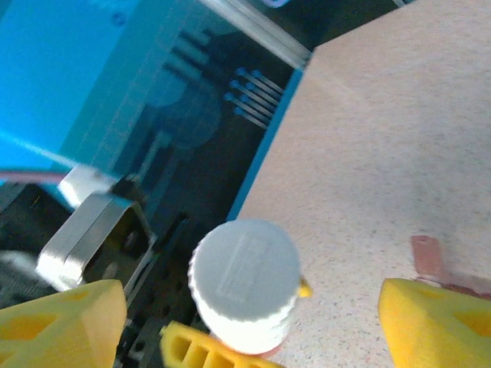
Give the lateral move that would center the gripper on the ribbed white cap. Use inches. Count right as positive. -> -0.1
how far till the fingertips are even with the ribbed white cap
Use inches. -> 0.8
